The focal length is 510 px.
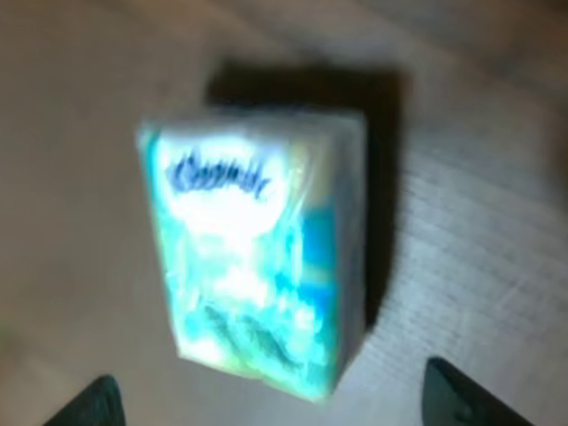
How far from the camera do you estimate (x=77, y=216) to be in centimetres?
20.1

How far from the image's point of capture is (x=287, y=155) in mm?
107

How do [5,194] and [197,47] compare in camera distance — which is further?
[5,194]

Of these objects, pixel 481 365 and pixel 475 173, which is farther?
pixel 481 365

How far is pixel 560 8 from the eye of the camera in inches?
3.85

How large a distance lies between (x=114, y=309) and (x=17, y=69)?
10.4cm

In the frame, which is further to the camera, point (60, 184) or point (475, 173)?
point (60, 184)

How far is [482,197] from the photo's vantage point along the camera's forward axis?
0.120 meters

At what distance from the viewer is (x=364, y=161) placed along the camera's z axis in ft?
0.420

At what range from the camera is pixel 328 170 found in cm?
10.9

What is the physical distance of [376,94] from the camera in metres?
0.121

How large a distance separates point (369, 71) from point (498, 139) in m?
0.033

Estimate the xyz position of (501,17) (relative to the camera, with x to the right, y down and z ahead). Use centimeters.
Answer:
(4.3, -3.9, 10.3)

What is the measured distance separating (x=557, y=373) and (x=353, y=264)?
5.8cm

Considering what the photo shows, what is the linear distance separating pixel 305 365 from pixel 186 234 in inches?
1.74

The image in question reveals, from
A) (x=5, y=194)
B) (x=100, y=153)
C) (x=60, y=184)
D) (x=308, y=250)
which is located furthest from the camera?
(x=5, y=194)

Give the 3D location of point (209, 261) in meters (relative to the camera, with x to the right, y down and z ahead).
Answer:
(-0.019, 0.012, 0.126)

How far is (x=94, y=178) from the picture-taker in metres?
0.185

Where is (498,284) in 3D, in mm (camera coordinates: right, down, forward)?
(53, 18, 127)

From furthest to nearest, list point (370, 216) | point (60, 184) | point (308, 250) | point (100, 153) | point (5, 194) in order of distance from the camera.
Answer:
point (5, 194)
point (60, 184)
point (100, 153)
point (370, 216)
point (308, 250)

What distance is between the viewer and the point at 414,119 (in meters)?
0.120

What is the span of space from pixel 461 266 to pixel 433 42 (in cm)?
5.5

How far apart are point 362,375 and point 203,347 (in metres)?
0.054
